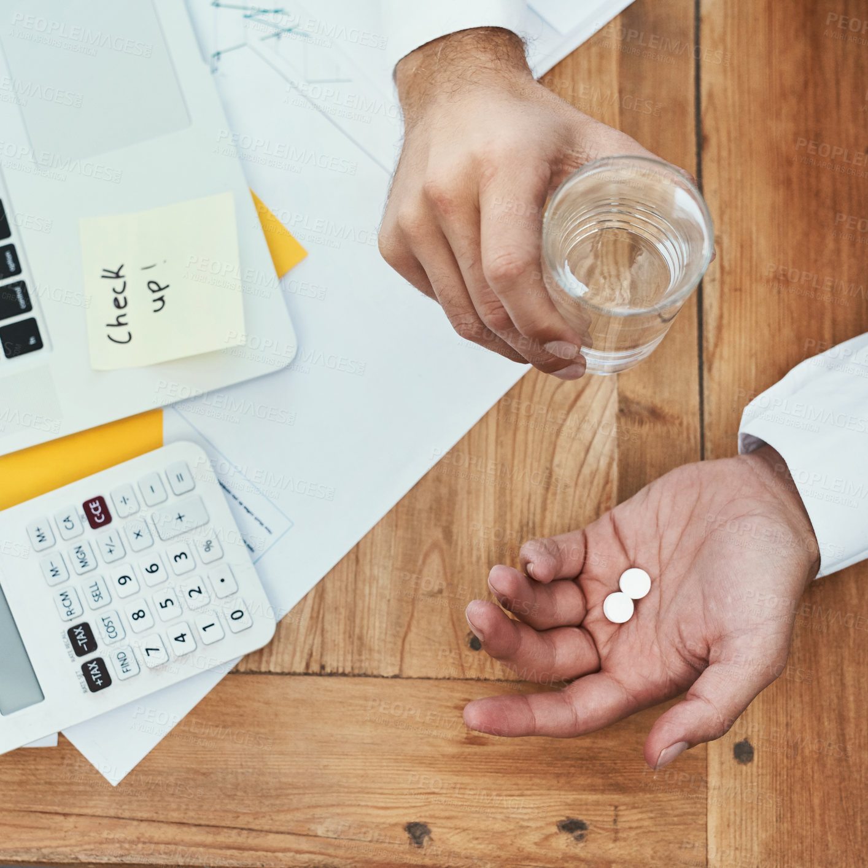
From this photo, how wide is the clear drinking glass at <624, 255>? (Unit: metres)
~0.07 metres

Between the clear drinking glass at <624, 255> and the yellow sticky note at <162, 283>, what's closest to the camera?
the clear drinking glass

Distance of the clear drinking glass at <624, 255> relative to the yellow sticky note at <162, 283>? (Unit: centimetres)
~24 centimetres

